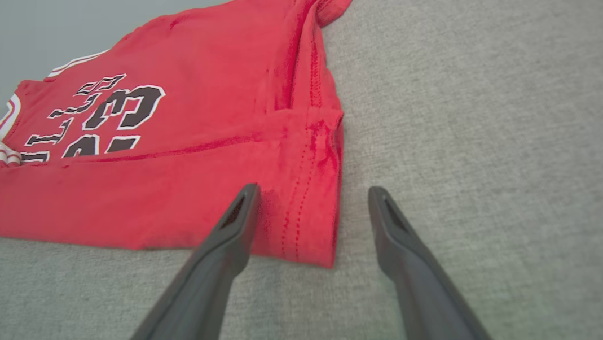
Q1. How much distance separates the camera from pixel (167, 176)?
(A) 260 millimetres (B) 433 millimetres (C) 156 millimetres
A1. (C)

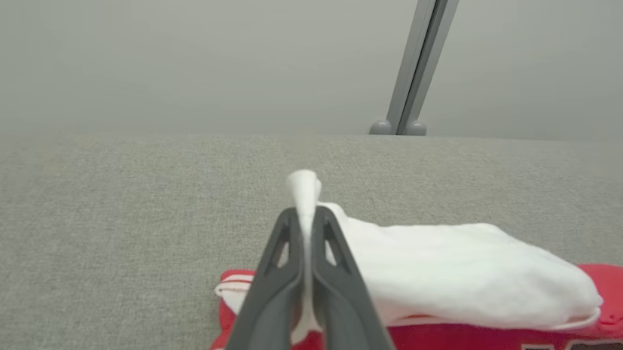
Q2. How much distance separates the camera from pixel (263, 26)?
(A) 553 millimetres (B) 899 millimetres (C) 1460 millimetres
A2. (A)

